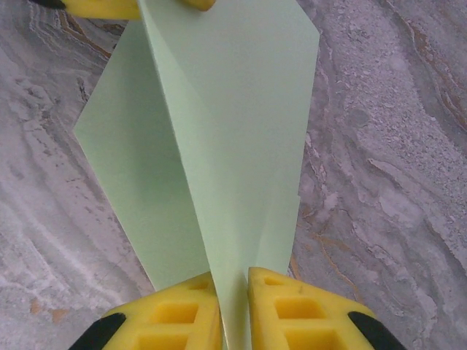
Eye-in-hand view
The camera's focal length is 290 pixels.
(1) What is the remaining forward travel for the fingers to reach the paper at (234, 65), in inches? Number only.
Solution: 2.8
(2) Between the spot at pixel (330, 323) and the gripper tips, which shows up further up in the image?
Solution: the gripper tips
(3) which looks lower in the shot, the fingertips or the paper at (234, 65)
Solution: the fingertips
